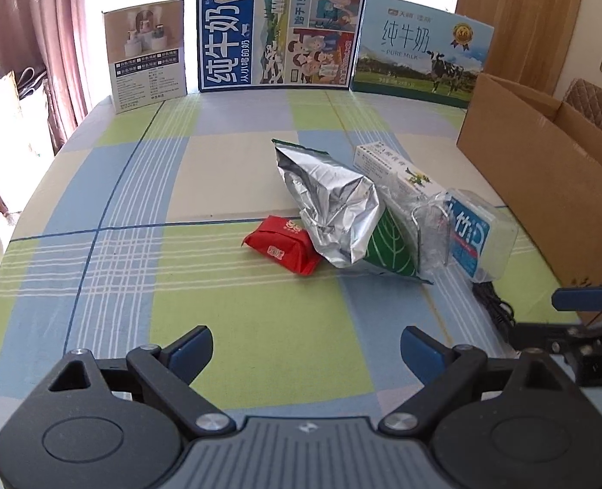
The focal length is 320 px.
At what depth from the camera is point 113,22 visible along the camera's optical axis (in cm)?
33.4

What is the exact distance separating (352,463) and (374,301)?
19.9 cm

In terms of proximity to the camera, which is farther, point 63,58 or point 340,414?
point 63,58

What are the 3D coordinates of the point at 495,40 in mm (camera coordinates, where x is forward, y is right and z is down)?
(594, 501, -536)

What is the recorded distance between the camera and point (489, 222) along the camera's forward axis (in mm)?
210

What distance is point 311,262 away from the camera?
252 mm

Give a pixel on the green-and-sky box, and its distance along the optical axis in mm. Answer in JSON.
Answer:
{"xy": [421, 62], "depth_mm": 513}

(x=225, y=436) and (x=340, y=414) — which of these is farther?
(x=340, y=414)

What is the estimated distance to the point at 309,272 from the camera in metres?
0.246

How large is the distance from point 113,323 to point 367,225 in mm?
206

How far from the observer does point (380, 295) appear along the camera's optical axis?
245 mm

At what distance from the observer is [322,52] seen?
49.5 cm

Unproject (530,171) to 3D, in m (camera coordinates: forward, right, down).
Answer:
(0.298, 0.267, -0.087)

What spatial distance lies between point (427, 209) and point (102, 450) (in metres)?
0.245

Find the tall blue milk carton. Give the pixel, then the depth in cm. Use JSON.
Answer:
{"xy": [281, 34], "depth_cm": 45.9}

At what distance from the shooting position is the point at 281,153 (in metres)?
0.304

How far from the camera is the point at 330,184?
276 millimetres

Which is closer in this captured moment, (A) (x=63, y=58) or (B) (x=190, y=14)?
(B) (x=190, y=14)

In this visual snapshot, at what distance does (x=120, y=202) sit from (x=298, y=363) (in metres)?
0.244
